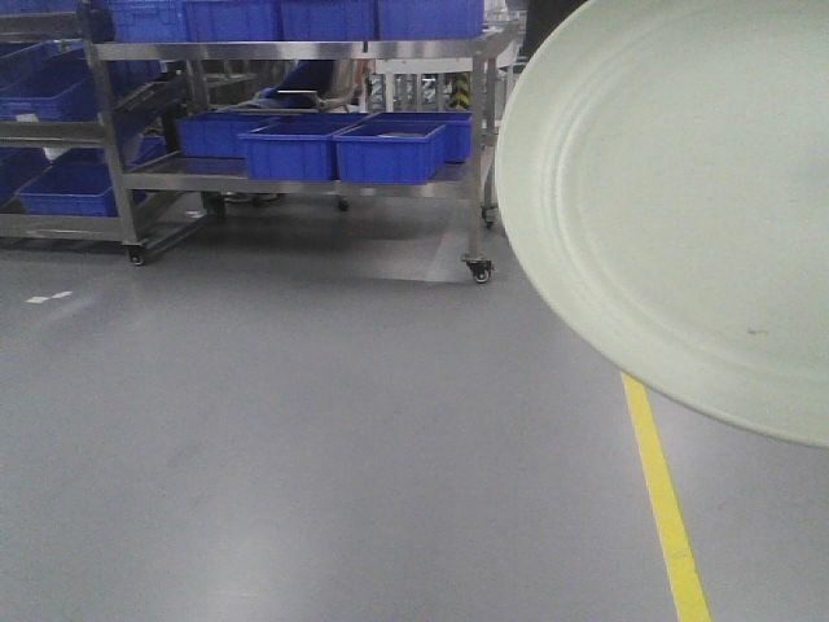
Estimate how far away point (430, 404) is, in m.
1.72
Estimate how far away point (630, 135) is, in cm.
27.4
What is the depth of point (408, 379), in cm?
188.4
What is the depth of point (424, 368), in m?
1.91
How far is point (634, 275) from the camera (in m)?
0.24
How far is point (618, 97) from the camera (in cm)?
28.5
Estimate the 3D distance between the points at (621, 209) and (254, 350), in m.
1.90
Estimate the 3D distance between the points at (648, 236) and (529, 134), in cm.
6.6
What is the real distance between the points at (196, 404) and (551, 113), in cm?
165.5
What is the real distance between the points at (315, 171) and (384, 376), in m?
0.93
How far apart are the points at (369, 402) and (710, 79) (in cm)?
154.3
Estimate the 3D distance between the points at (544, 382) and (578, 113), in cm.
153.0
